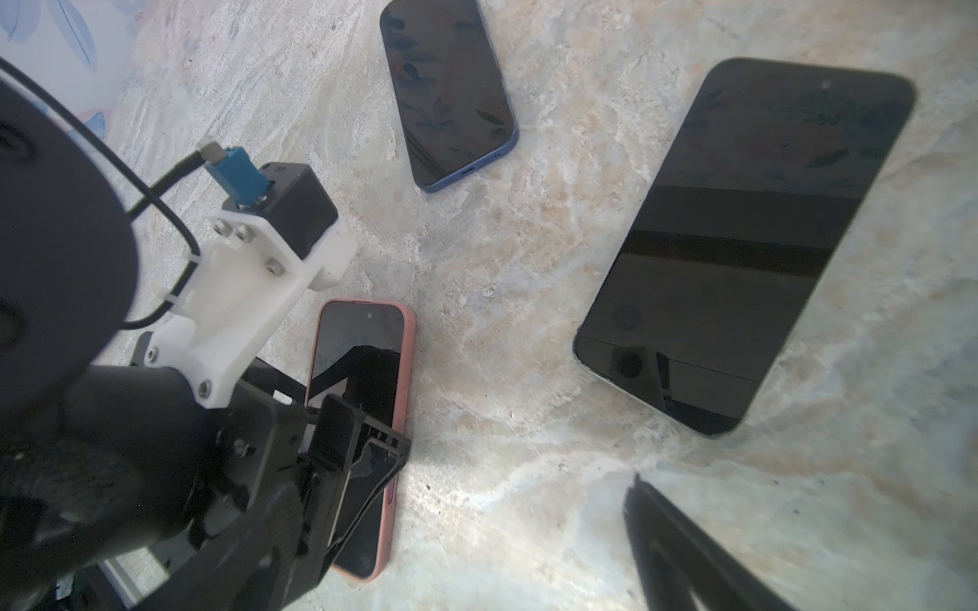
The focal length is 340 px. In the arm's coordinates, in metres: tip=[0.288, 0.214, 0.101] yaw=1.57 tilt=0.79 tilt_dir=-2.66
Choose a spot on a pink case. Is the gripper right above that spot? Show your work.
Pink case: at (405, 310)
Where the gripper would land: (533, 449)
Gap right in the picture ≈ -0.073 m
Gap up in the picture ≈ 0.071 m
Picture right, in the arm's axes = (cos(yaw), sin(yaw)) = (cos(1.57), sin(1.57)) = (0.001, 1.000)
Picture up, in the arm's axes = (-sin(yaw), cos(yaw)) = (-1.000, 0.001)
Move = gap right * picture right + gap up * picture up = -0.073 * (0.001, 1.000) + 0.071 * (-1.000, 0.001) = (-0.071, -0.073) m
Target = tip + move = (0.288, 0.214) + (-0.071, -0.073) = (0.217, 0.141) m
Distance to move = sqrt((-0.071)^2 + (-0.073)^2) = 0.102 m
Lined up (within 0.02 m)? 0.102 >= 0.02, so no
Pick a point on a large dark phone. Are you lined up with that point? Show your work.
Large dark phone: at (364, 336)
Where the gripper would land: (533, 449)
Gap right in the picture ≈ -0.103 m
Gap up in the picture ≈ 0.058 m
Picture right, in the arm's axes = (cos(yaw), sin(yaw)) = (cos(1.57), sin(1.57)) = (0.001, 1.000)
Picture up, in the arm's axes = (-sin(yaw), cos(yaw)) = (-1.000, 0.001)
Move = gap right * picture right + gap up * picture up = -0.103 * (0.001, 1.000) + 0.058 * (-1.000, 0.001) = (-0.058, -0.103) m
Target = tip + move = (0.288, 0.214) + (-0.058, -0.103) = (0.230, 0.111) m
Distance to move = sqrt((-0.058)^2 + (-0.103)^2) = 0.118 m
Lined up (within 0.02 m)? 0.118 >= 0.02, so no
